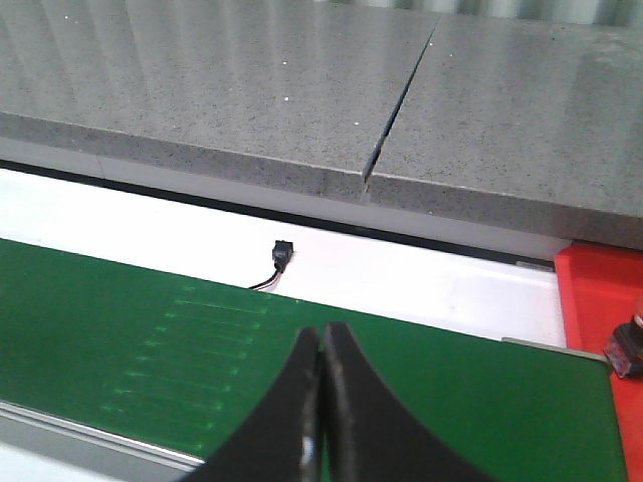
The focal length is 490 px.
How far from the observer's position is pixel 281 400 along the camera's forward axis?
0.267 feet

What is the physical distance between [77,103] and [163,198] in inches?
6.52

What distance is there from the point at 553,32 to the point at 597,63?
0.493 ft

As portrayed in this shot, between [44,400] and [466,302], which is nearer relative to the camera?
[44,400]

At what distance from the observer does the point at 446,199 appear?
1.702 feet

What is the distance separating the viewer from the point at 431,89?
2.279 feet

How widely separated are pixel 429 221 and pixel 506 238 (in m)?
0.084

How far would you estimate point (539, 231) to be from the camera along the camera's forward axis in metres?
0.512

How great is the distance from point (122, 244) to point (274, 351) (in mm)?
296

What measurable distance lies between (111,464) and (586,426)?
12.93 inches

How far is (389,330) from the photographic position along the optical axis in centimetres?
39.3

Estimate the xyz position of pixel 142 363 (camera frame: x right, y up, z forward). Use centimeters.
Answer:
(-13.2, -10.0, 37.3)

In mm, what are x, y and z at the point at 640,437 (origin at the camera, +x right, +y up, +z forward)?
(256, -165, 395)

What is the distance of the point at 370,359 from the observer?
373mm

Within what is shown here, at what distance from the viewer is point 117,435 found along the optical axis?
32.9cm

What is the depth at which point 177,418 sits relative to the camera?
0.338m

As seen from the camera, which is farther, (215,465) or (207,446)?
(207,446)

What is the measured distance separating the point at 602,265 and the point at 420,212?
192mm

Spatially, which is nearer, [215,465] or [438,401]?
[215,465]

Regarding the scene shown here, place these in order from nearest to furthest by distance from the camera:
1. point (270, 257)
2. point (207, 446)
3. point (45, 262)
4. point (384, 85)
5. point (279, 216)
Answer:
point (207, 446) < point (45, 262) < point (270, 257) < point (279, 216) < point (384, 85)

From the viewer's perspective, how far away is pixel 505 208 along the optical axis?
50.5cm

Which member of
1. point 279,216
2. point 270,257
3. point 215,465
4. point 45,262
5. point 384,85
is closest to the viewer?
point 215,465

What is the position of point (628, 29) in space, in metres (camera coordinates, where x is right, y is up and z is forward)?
(0.565, 0.365, 0.908)
